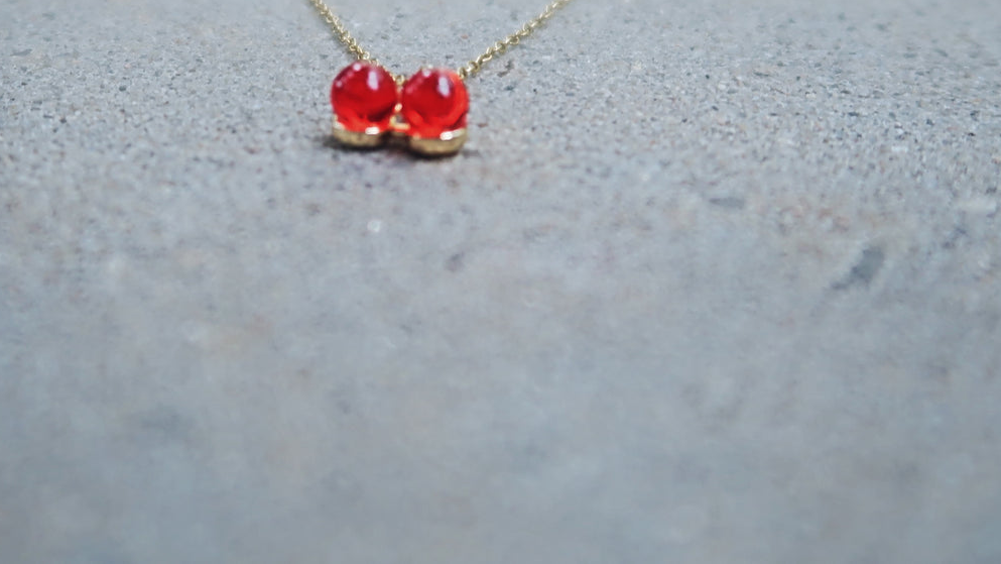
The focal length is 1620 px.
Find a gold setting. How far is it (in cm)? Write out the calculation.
Pixel: (399, 138)
Edge pixels: (331, 132), (465, 144)
Size in the image = √((465 − 331)² + (144 − 132)²) = 135 px
Actual size ≈ 1.6 cm
Distance from the camera = focal length × actual size / size in the image = 1620 × 1.6 / 135 = 19.2 cm
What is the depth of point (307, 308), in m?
0.171
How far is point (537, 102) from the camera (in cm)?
20.3
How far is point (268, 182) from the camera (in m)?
0.186
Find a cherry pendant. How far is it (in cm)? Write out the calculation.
Pixel: (399, 109)
Edge pixels: (331, 100), (466, 116)
Size in the image = √((466 − 331)² + (116 − 100)²) = 136 px
Actual size ≈ 1.6 cm
Distance from the camera = focal length × actual size / size in the image = 1620 × 1.6 / 136 = 19.1 cm
